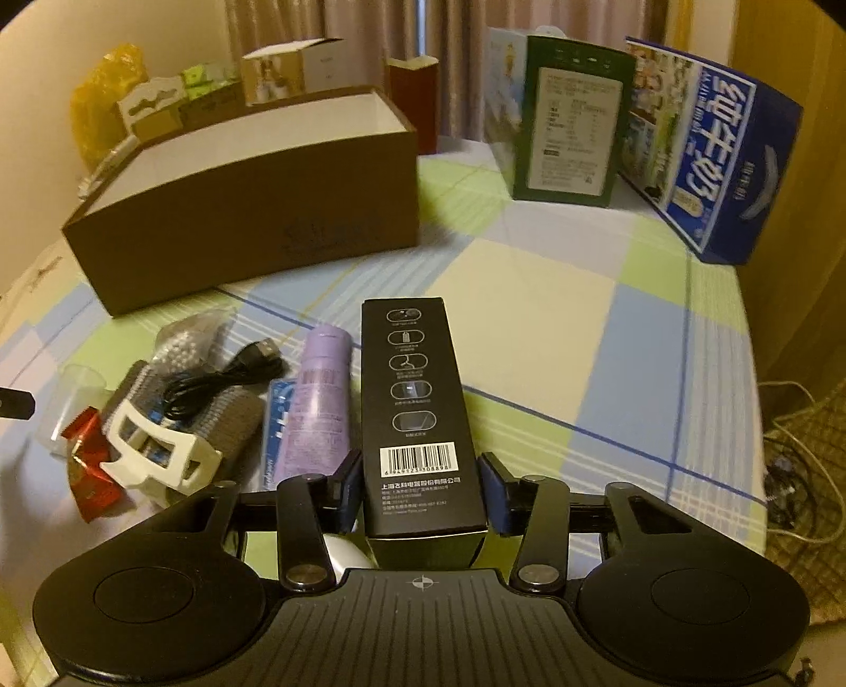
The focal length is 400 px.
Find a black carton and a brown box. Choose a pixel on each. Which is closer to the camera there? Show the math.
Black carton: pixel (424, 509), depth ≈ 12.5 cm
Brown box: pixel (306, 179), depth ≈ 28.3 cm
Depths: 12.5 < 28.3
Closer to the camera: black carton
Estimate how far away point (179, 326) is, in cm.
25.4
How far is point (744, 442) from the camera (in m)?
0.217
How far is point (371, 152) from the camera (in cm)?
27.9
